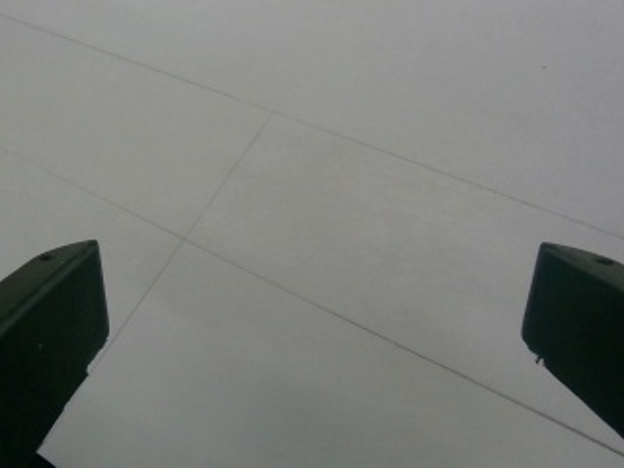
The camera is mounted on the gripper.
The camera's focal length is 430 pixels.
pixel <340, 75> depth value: 26 centimeters
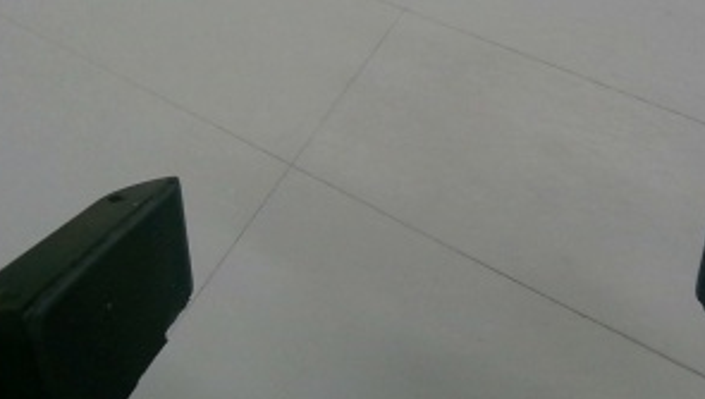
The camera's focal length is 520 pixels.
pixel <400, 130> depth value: 21 centimeters
